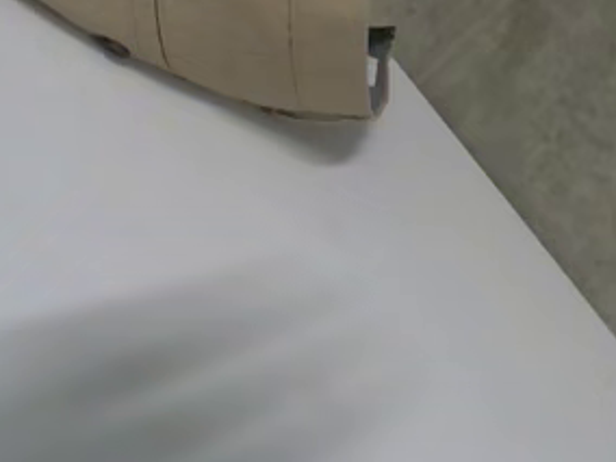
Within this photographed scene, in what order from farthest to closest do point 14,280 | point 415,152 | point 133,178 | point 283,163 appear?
point 415,152, point 283,163, point 133,178, point 14,280

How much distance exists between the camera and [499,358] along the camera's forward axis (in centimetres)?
49.6

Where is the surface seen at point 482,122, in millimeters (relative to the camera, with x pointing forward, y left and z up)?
(679, -142, 88)

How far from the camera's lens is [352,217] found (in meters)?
0.485

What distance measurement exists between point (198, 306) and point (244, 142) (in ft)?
0.421

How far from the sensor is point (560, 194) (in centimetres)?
65.0

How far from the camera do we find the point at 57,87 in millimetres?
386

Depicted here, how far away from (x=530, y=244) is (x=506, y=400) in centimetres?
20.0

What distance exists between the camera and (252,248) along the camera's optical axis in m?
0.407

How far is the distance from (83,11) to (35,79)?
0.047m

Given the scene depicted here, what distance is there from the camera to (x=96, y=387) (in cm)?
30.0

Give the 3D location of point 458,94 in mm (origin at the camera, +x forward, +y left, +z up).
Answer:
(687, -124, 112)

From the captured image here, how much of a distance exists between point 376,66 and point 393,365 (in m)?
0.245

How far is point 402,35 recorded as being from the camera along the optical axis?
0.710 metres

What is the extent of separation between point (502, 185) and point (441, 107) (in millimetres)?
82

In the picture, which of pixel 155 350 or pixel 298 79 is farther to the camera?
pixel 298 79

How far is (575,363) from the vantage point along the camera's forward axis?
0.559 metres

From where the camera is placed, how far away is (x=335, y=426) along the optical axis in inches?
14.43

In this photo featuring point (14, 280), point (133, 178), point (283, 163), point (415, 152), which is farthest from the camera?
point (415, 152)

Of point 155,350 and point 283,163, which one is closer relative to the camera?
point 155,350

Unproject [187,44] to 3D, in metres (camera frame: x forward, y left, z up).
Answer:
(0.415, 0.058, 0.091)

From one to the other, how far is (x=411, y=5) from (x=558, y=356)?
0.320 metres

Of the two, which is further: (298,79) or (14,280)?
(298,79)
